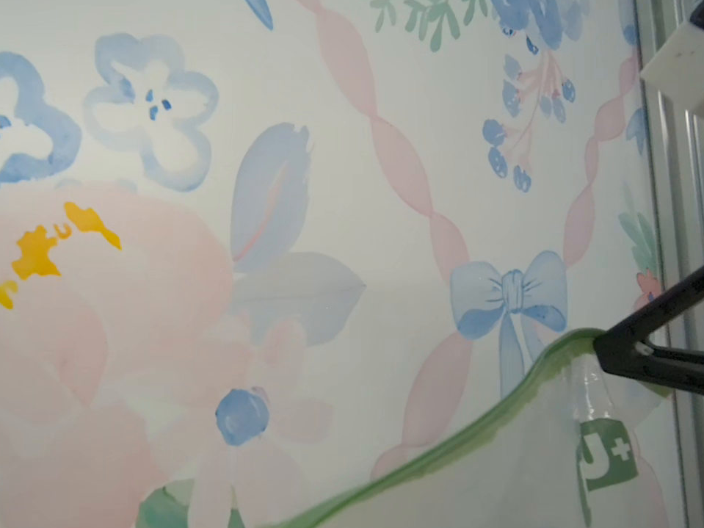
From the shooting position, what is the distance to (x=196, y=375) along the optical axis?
229 mm

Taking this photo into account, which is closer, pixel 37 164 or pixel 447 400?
pixel 37 164

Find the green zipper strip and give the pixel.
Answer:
(403, 471)

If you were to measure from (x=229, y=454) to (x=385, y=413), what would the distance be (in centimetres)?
10.6

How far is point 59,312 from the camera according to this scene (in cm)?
19.4

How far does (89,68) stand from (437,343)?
256 mm

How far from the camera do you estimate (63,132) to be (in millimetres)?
207

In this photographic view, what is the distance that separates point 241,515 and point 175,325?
9.5 cm

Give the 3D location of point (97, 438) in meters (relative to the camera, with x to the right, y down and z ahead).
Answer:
(-0.111, 0.072, 0.195)

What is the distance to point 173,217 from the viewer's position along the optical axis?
9.25 inches

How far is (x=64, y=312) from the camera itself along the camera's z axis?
195 mm

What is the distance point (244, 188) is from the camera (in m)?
0.264

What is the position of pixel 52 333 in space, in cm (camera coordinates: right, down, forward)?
(-12.8, 2.8, 19.0)

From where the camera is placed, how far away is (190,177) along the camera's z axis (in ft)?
0.802

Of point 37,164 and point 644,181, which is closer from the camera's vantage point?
point 37,164

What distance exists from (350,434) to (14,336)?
18.4 centimetres

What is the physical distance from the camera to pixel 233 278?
251 mm

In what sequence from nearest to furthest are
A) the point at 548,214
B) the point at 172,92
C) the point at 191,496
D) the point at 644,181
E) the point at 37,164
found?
the point at 37,164 < the point at 191,496 < the point at 172,92 < the point at 548,214 < the point at 644,181
